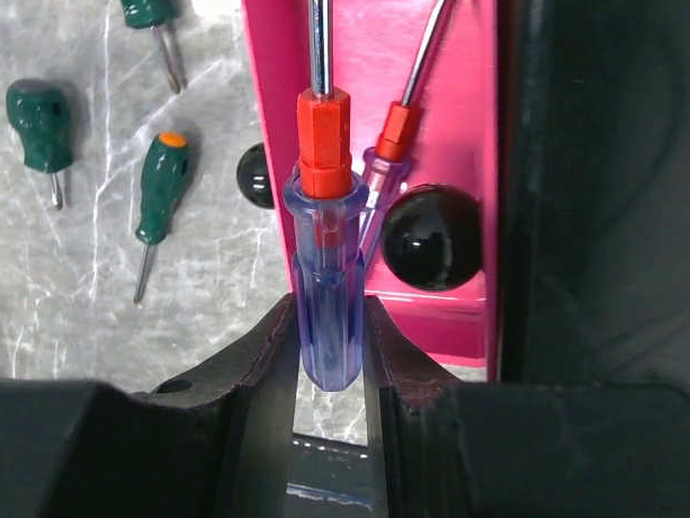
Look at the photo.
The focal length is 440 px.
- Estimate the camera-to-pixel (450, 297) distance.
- 0.219 meters
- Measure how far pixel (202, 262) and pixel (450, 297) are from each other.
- 0.203 meters
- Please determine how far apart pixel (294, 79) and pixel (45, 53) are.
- 0.221 meters
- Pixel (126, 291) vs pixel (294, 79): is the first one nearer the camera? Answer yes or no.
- no
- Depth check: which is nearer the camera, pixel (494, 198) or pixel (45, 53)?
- pixel (494, 198)
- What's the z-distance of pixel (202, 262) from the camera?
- 0.341 meters
